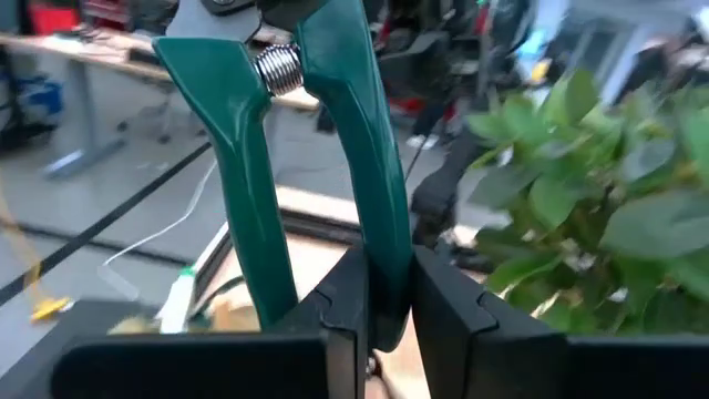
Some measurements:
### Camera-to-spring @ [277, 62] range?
0.088 m

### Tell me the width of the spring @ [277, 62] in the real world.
0.010 m

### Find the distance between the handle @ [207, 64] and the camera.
0.085 m

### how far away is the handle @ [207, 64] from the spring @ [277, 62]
0.016 m

